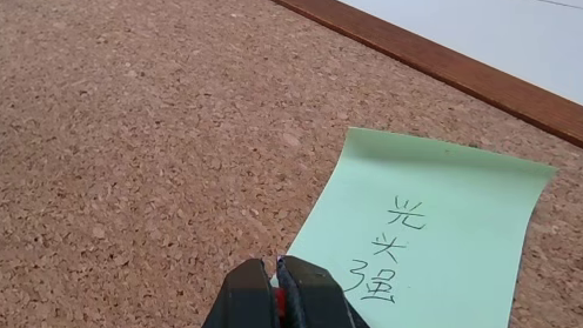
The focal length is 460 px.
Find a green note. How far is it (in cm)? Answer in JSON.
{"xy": [416, 225], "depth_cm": 12.1}
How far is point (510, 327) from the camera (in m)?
0.10
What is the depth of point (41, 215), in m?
0.13
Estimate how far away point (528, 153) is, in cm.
13.9
